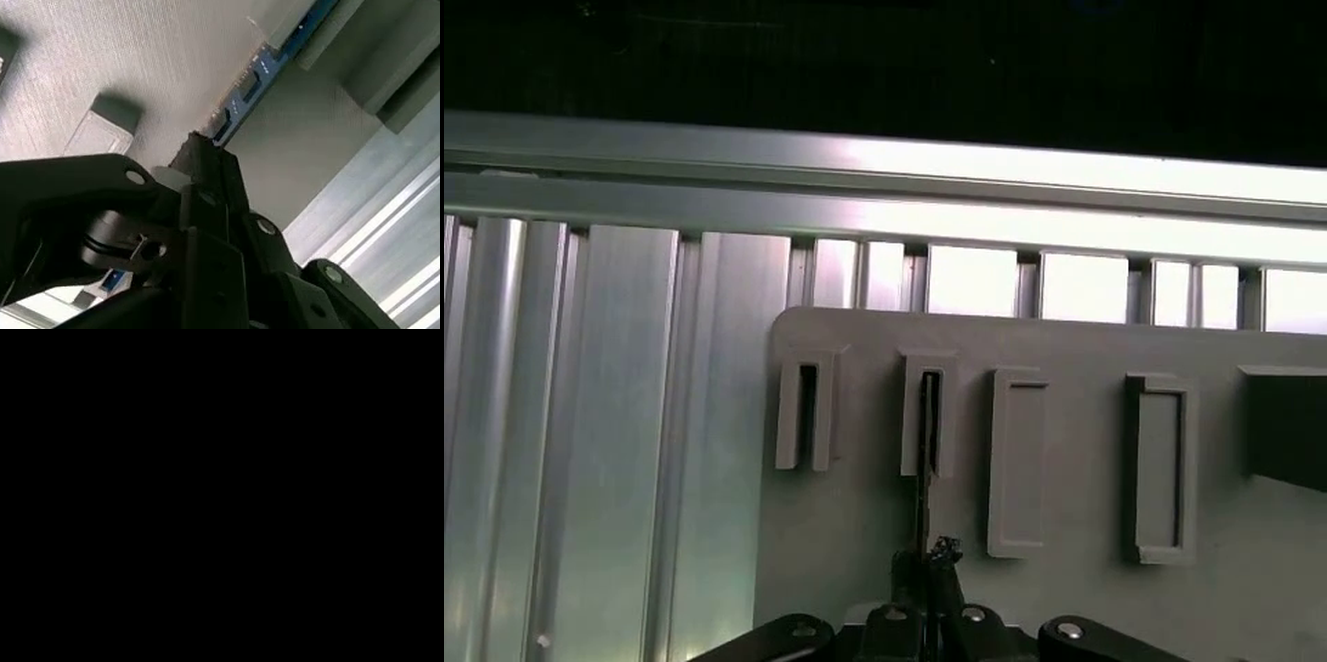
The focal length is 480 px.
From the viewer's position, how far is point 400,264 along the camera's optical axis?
0.710 ft

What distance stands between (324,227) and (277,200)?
0.027m

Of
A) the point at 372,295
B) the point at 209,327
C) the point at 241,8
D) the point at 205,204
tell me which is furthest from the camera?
the point at 372,295

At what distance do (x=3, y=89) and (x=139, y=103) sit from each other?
0.047m

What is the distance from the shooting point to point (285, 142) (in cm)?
17.9

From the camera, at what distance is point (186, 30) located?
15.7 cm

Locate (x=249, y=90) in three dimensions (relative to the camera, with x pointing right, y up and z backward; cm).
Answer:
(0.9, 2.3, -15.7)

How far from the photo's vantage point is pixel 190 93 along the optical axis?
0.549 ft

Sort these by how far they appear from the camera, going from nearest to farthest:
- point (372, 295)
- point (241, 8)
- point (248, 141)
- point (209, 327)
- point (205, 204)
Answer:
point (209, 327), point (205, 204), point (241, 8), point (248, 141), point (372, 295)

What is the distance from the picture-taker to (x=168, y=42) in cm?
15.9

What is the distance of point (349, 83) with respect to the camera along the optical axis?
0.539 ft

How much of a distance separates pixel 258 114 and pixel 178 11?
0.146ft

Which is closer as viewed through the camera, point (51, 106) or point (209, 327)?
point (209, 327)

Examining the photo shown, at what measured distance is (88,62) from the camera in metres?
0.160

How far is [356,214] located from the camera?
202mm

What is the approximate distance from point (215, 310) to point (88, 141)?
9.9 cm

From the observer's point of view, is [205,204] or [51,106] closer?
[205,204]

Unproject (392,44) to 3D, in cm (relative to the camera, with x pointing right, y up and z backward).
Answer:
(5.2, 3.6, -15.3)

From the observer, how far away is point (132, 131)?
0.161 m

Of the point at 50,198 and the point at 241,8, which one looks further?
the point at 241,8

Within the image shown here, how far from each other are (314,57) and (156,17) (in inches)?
2.03

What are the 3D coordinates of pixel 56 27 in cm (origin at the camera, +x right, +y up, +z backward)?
(-5.3, 4.4, -15.3)

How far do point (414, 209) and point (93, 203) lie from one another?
148 mm
